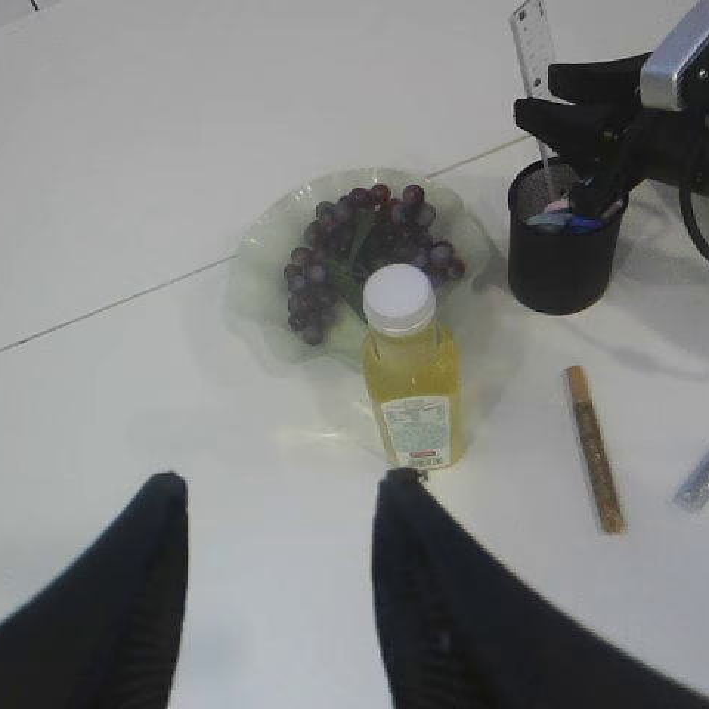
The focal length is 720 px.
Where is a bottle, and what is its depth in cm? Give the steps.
Position in the image: (409, 350)
Edges: (363, 369), (459, 365)
Size in pixels = √((459 - 363)² + (369 - 365)²) = 96 px
Actual size ≈ 6.0 cm
Depth = focal length · actual size / size in pixels = 720 · 6.0 / 96 = 45.0 cm
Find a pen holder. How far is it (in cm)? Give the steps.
Position in the image: (557, 272)
Edges: (510, 229), (612, 253)
Size in pixels = √((612 - 510)² + (253 - 229)²) = 105 px
Actual size ≈ 7.7 cm
Depth = focal length · actual size / size in pixels = 720 · 7.7 / 105 = 52.8 cm
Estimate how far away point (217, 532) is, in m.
0.579
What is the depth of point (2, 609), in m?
0.591
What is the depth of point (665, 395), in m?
0.549
